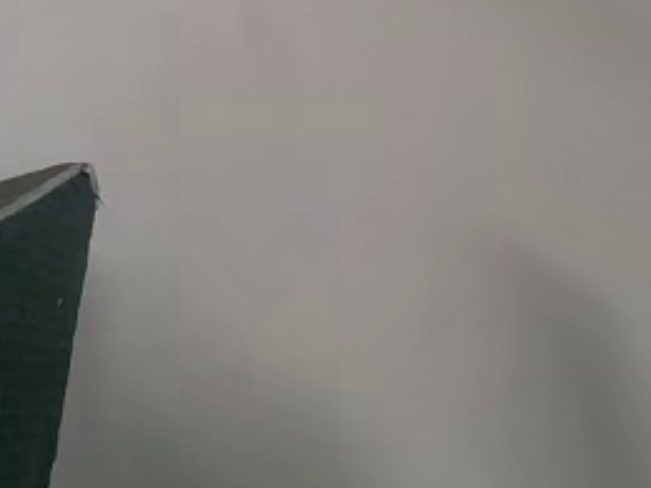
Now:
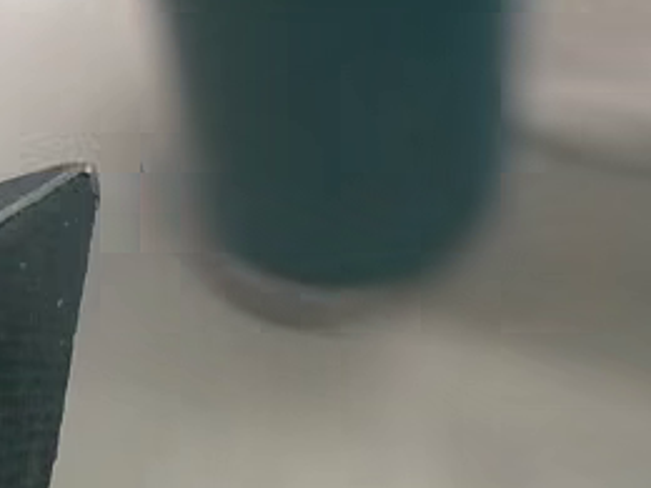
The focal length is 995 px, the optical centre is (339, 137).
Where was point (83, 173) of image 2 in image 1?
on the gripper
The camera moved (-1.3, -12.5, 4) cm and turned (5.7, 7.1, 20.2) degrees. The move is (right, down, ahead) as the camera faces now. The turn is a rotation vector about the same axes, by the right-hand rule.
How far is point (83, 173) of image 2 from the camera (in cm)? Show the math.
In image 1: it moves with the camera, so can't triangulate
Depth by eye ≈ 9.7 cm
